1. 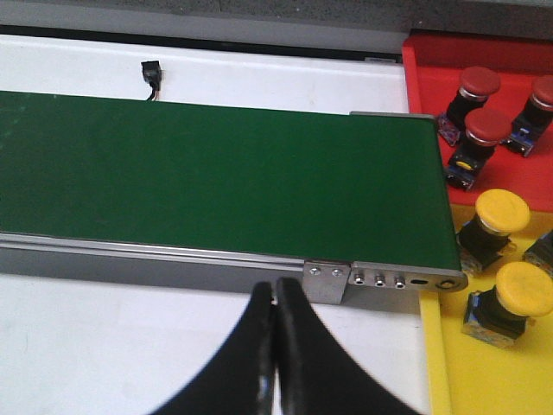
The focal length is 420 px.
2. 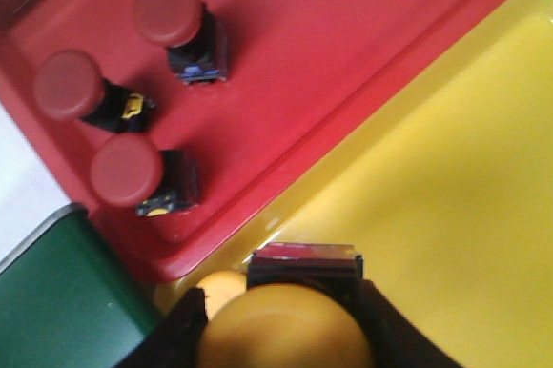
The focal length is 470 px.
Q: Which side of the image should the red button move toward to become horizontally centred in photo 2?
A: right
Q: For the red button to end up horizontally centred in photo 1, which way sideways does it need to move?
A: left
